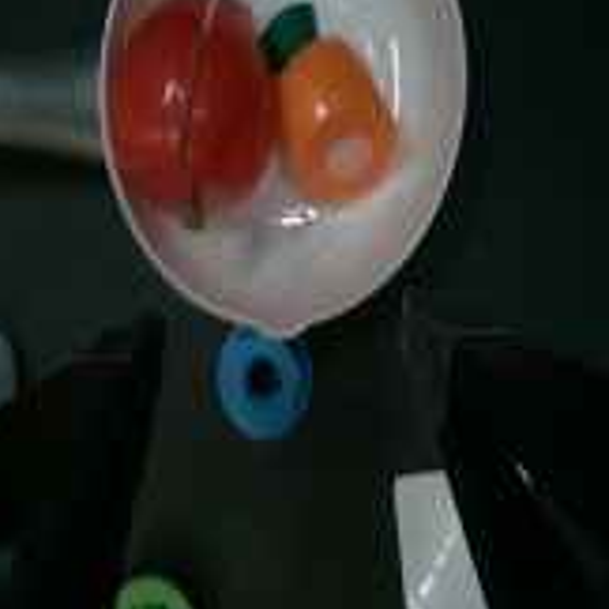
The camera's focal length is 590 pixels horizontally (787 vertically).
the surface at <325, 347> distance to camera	0.203 m.
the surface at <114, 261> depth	0.202 m.
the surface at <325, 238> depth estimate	0.196 m.
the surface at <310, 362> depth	0.198 m.
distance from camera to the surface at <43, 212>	0.202 m.
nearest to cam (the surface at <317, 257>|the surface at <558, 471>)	The surface at <558, 471>.
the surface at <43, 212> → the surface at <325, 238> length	0.100 m.
